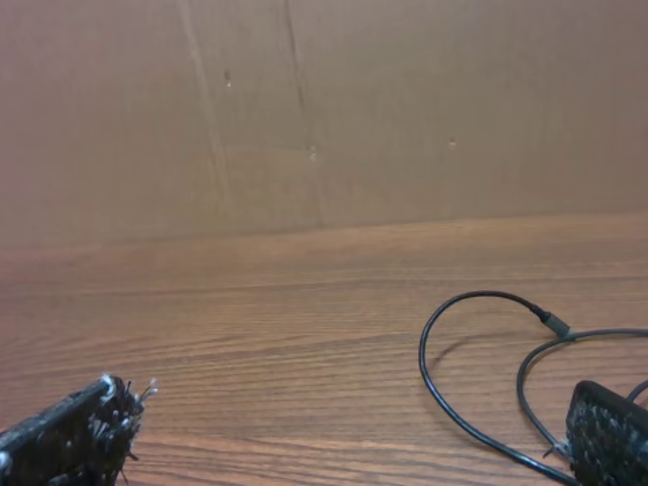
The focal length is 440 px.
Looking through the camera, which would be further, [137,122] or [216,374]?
[137,122]

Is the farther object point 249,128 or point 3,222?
point 3,222

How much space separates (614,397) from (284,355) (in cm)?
35.0

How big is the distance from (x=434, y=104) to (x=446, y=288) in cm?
24.6

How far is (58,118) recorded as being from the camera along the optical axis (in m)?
0.684

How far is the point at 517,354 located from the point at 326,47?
0.427 metres

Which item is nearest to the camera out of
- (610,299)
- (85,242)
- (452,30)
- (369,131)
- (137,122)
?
(610,299)

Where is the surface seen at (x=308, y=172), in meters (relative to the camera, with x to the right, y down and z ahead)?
(-0.021, -0.102, 0.634)

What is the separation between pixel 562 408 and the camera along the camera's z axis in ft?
0.974

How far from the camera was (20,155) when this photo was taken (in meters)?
0.730

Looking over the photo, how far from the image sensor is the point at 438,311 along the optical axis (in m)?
0.409

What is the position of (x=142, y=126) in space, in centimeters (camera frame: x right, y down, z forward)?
(-26.4, -17.1, 66.0)

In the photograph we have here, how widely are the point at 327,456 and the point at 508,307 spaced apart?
224 millimetres

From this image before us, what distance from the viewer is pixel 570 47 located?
0.493 m

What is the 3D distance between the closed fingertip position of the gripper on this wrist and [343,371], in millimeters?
289

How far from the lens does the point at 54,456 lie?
0.239 ft

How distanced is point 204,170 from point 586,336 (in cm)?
54.2

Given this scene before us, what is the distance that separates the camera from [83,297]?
23.14 inches

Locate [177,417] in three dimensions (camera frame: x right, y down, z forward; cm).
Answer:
(-11.7, 14.1, 36.1)

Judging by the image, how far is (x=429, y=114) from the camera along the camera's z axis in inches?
22.11

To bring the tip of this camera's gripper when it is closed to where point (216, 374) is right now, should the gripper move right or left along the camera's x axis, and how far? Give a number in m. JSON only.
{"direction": "left", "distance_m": 0.102}

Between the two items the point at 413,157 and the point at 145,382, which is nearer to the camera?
the point at 145,382

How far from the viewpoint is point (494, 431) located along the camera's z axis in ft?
0.960

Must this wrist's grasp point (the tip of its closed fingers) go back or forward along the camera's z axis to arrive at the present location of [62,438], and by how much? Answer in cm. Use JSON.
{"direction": "back", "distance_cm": 2.0}

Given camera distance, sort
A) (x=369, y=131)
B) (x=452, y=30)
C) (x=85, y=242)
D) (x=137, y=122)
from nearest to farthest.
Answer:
(x=452, y=30) < (x=369, y=131) < (x=137, y=122) < (x=85, y=242)

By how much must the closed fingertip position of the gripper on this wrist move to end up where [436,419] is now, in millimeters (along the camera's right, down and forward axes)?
(75, 93, 217)

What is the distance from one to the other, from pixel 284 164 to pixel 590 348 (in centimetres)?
45.0
